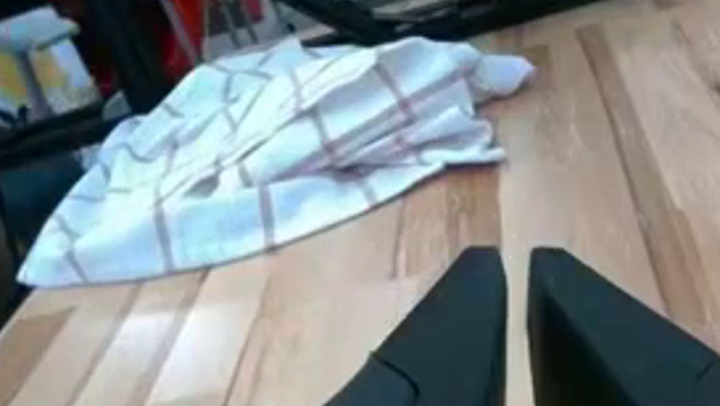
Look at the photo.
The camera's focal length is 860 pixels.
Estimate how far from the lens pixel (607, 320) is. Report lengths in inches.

3.2 in

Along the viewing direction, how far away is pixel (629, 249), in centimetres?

38.8 cm

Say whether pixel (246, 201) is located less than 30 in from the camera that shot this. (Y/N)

Y

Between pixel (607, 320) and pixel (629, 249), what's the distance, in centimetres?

32.4 cm

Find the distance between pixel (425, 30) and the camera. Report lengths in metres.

0.766 m

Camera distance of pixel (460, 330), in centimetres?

7.9 cm

